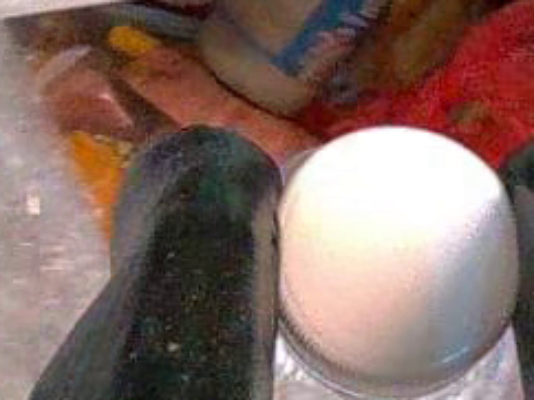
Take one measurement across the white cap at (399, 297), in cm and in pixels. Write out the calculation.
Actual size ≈ 2.7 cm
Opposite edges: (395, 129), (402, 389)
Apparent size = √((402 − 395)² + (389 − 129)²) = 260 px
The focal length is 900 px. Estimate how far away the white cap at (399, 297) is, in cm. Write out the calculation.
Depth = focal length × actual size / apparent size = 900 × 2.7 / 260 = 9.3 cm
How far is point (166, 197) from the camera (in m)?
0.082
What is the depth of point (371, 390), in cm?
8.9
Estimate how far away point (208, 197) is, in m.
0.081
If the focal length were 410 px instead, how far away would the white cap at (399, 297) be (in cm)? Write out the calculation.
Depth = focal length × actual size / apparent size = 410 × 2.7 / 260 = 4.3 cm
